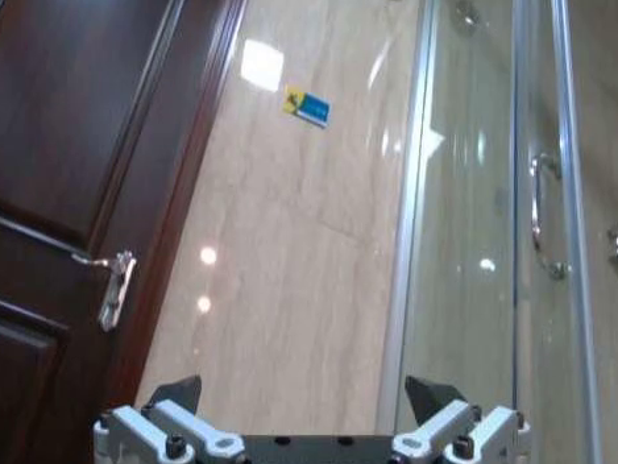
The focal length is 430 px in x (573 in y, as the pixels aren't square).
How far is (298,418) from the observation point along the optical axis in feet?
2.903

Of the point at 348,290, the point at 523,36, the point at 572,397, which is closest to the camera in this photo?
the point at 572,397

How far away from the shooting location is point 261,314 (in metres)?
0.934

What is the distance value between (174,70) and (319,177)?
476 mm

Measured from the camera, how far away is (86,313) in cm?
92.3

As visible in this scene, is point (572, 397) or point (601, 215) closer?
point (572, 397)

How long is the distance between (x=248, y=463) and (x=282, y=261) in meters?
0.862

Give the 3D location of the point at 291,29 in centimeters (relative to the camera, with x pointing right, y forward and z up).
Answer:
(-5.1, 121.7, 42.8)

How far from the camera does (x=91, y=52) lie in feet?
3.708

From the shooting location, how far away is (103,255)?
97.4 centimetres

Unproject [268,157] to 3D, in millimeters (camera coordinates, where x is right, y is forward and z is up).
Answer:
(-104, 1069, 139)

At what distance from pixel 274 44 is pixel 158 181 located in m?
0.424

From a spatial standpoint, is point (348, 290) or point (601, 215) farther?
point (601, 215)

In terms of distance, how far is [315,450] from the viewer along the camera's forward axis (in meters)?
0.137

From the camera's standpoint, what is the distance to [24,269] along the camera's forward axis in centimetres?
91.5

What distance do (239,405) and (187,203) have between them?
0.351 meters

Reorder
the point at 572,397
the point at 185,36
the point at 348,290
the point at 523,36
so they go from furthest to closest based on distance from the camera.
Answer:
the point at 185,36 > the point at 348,290 > the point at 523,36 > the point at 572,397

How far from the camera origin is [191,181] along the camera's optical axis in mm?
969

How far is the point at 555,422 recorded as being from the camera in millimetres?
561

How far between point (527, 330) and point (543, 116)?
0.283 meters

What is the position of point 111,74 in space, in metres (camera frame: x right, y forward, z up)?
(-0.535, 1.127, 0.319)

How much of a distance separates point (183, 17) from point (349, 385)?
912mm
